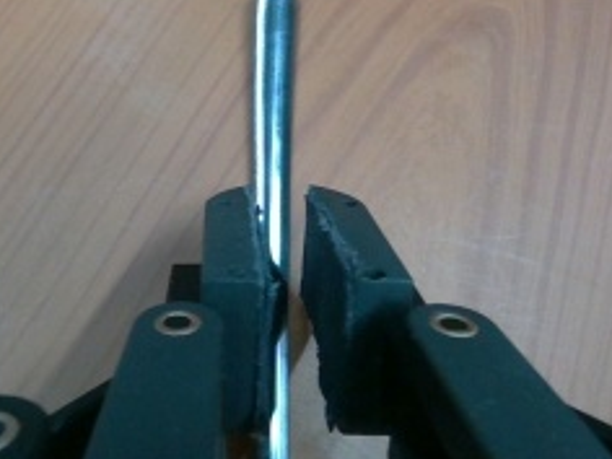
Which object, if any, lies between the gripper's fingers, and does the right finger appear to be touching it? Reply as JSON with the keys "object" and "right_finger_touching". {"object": "shiny metal rod", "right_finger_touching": false}
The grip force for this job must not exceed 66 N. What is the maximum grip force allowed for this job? 66 N
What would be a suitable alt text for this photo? A dark two-fingered gripper is positioned around a shiny metal rod over a wood-grain surface.
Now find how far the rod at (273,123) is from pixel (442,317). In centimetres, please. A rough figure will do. 7
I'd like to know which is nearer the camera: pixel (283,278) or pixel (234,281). pixel (234,281)
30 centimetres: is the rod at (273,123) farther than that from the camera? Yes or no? no
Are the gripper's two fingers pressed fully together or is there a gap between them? There is a gap between the two fingers.
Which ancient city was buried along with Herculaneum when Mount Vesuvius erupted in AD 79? Pompeii was buried by the eruption along with Herculaneum.
